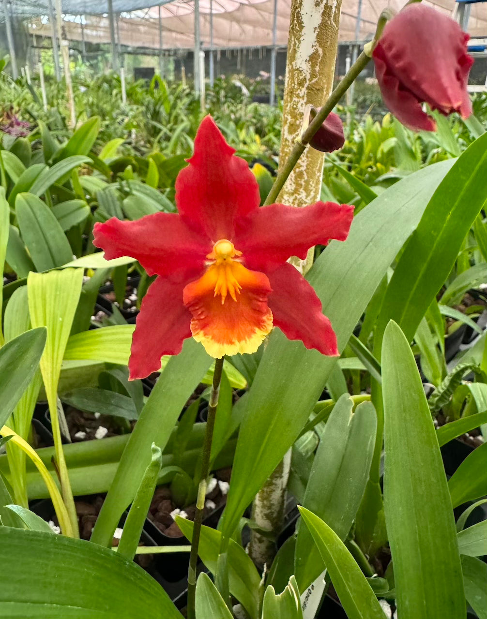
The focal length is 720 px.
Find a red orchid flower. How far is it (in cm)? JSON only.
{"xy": [223, 262], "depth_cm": 26.2}
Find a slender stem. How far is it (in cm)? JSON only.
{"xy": [329, 108], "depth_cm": 22.9}
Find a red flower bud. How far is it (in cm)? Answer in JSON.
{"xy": [422, 66], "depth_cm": 19.7}
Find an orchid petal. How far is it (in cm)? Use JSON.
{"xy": [216, 185], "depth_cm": 24.8}
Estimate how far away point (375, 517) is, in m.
0.38
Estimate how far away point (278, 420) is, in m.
0.30
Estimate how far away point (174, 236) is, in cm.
25.2
